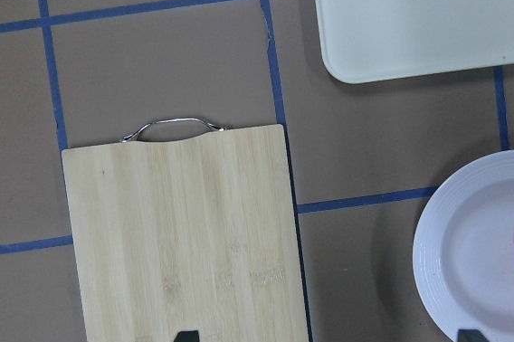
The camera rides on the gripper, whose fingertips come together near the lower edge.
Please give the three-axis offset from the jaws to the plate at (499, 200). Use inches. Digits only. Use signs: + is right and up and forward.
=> +8.2, +0.7, +11.2
